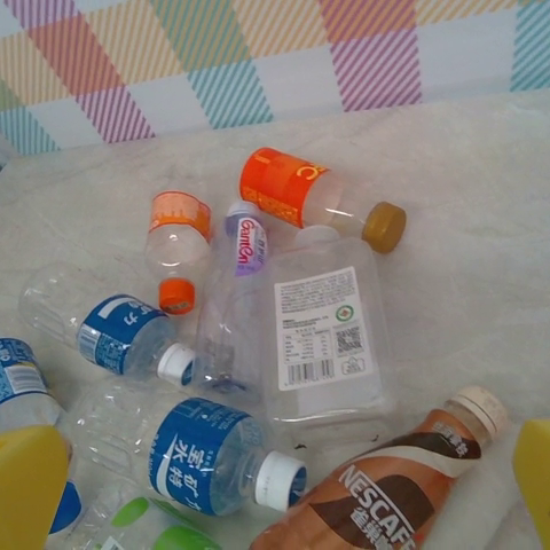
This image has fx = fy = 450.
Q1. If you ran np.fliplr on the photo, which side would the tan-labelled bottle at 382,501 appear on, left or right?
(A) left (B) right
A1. A

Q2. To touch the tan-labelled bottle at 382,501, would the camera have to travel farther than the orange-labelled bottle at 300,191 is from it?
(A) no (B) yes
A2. A

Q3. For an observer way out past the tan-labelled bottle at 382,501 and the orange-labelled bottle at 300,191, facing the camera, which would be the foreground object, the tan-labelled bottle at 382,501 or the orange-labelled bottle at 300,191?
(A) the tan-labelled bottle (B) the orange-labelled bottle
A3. B

